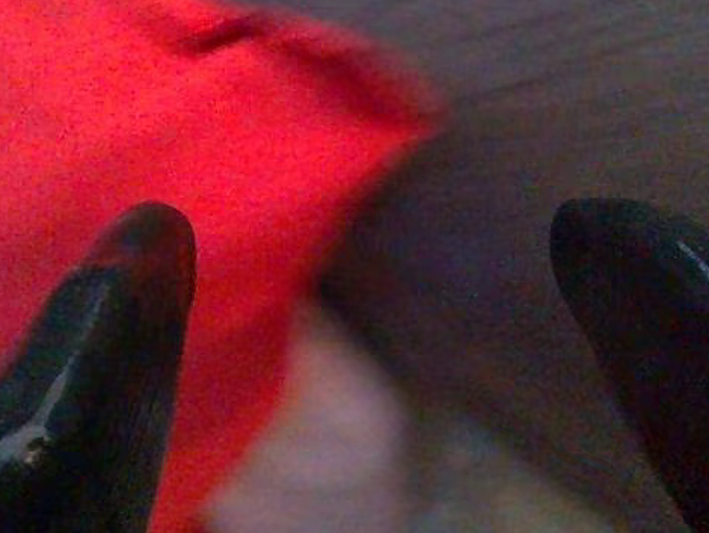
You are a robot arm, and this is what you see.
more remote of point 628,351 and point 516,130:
Point 516,130
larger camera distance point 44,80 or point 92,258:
Point 44,80
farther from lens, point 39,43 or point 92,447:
Point 39,43
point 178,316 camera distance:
8.9 centimetres
